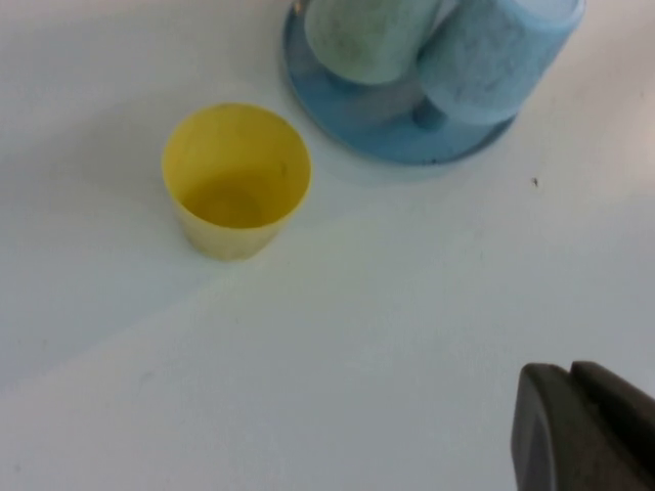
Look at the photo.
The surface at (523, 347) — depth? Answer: About 0.410 m.
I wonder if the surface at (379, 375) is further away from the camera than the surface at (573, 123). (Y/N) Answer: N.
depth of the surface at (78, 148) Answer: About 0.399 m.
